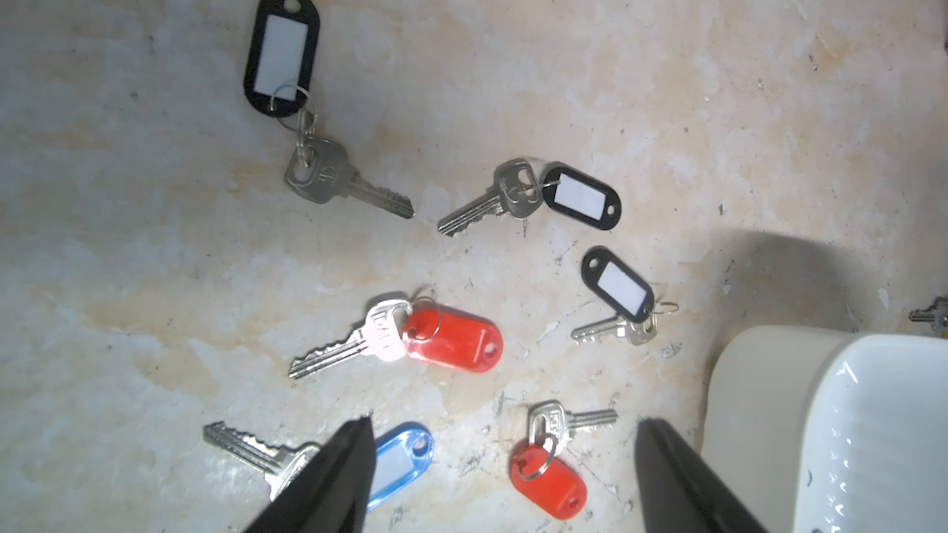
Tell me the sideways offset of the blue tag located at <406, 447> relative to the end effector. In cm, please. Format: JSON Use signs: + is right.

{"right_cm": -4.9}

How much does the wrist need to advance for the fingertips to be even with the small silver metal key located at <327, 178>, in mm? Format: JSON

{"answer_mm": 90}

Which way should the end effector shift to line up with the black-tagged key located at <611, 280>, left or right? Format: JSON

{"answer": "right"}

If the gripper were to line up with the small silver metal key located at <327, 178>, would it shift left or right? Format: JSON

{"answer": "left"}

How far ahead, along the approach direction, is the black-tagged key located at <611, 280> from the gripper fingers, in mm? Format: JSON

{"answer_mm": 110}

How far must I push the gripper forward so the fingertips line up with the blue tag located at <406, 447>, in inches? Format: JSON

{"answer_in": 2.0}

